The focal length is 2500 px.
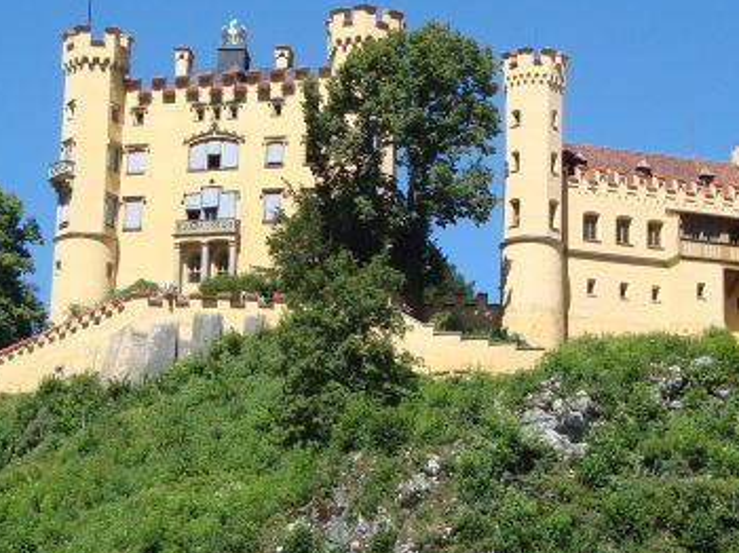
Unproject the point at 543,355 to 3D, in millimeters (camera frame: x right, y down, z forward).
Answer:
(4431, 2014, 63659)

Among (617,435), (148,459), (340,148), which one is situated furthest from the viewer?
(340,148)

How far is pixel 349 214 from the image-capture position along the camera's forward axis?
75.4m

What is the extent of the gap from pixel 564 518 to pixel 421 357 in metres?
15.9

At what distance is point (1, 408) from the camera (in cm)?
7222

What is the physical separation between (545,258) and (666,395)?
2079 centimetres

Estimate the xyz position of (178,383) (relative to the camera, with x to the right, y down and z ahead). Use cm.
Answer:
(-530, 296, 6954)

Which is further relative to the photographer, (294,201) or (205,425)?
(294,201)

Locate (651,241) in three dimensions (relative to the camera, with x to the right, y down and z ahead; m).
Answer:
(8.88, -1.10, 78.73)

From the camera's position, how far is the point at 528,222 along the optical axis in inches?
3032

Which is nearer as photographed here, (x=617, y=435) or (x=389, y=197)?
(x=617, y=435)

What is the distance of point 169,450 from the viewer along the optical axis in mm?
64496

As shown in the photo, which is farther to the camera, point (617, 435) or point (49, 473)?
point (49, 473)

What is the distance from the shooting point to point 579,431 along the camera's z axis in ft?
182

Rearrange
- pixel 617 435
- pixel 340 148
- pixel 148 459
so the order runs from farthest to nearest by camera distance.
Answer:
pixel 340 148, pixel 148 459, pixel 617 435

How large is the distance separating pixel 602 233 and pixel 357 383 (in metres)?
19.3

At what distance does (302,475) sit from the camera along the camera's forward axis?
57779 mm

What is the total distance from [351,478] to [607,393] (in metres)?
6.06

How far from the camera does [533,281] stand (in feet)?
251

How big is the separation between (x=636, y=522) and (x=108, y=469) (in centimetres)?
1705

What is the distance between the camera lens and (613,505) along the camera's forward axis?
52.8 metres

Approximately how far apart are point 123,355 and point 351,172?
9.76m

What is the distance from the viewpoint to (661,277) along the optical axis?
258ft
